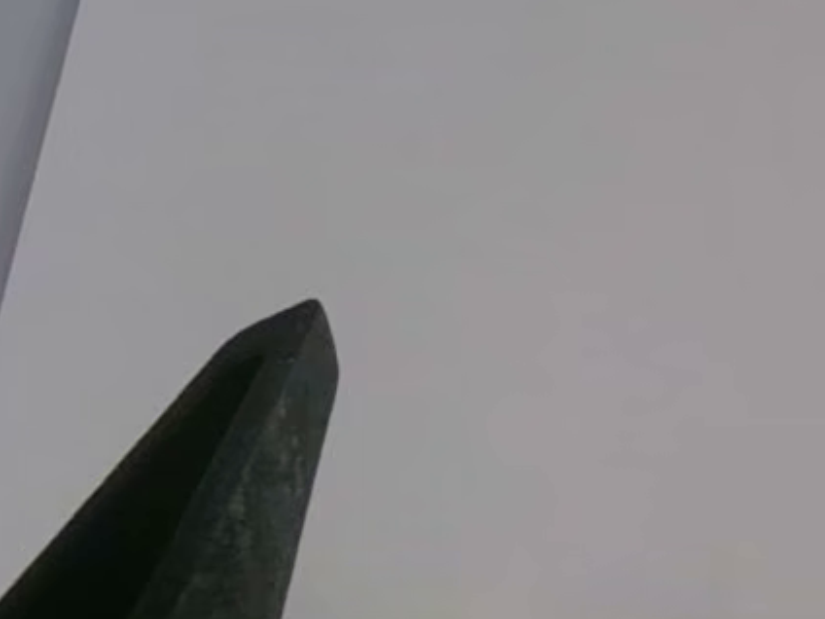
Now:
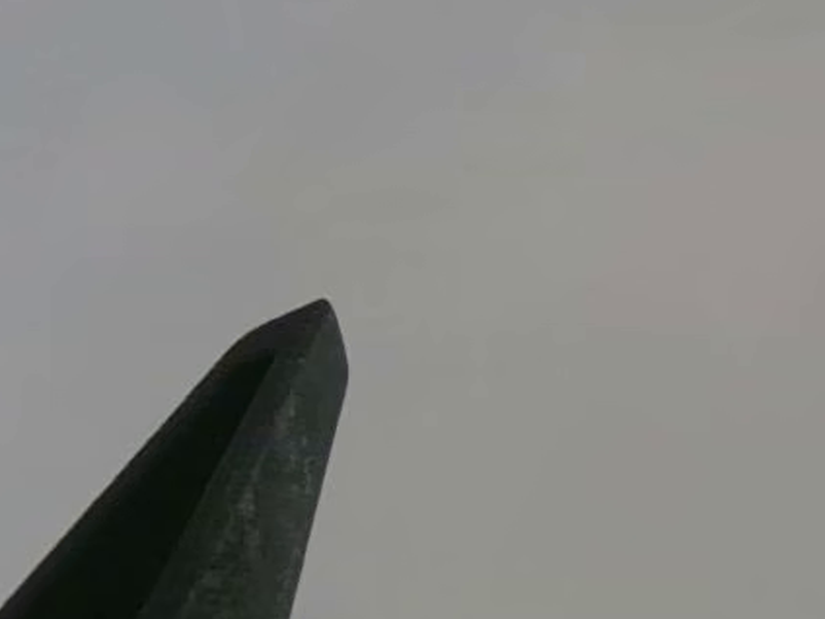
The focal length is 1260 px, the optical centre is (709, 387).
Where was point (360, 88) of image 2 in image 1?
[467, 62]
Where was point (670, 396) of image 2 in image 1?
[719, 354]
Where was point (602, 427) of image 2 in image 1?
[673, 374]
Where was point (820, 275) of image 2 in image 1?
[824, 270]
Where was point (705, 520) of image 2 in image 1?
[744, 447]
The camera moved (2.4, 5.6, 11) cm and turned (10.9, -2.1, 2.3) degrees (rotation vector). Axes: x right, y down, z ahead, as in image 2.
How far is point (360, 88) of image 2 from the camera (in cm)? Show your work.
Match in image 1: (467, 62)
Lens distortion: small
With the camera's turn undone = (467, 62) rotated by (-10.9, 2.1, -2.3) degrees = (513, 318)
Parallax in y = 318 - 88 = 230 px
Pixels from centre = 318 - 387 = -69 px
Depth = (focal length * move down - pixels from centre * move ahead) / parallax = (1260 * 5.6 - (-69) * 11) / 230 = (7056 - (-759)) / 230 = 7815 / 230 = 34.0 cm
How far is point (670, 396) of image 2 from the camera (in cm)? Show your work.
Match in image 1: (719, 354)
Lens distortion: small
With the camera's turn undone = (719, 354) rotated by (-10.9, 2.1, -2.3) degrees = (769, 594)
Parallax in y = 594 - 396 = 198 px
Pixels from centre = 594 - 387 = 207 px
Depth = (focal length * move down - pixels from centre * move ahead) / parallax = (1260 * 5.6 - 207 * 11) / 198 = (7056 - 2277) / 198 = 4779 / 198 = 24.1 cm
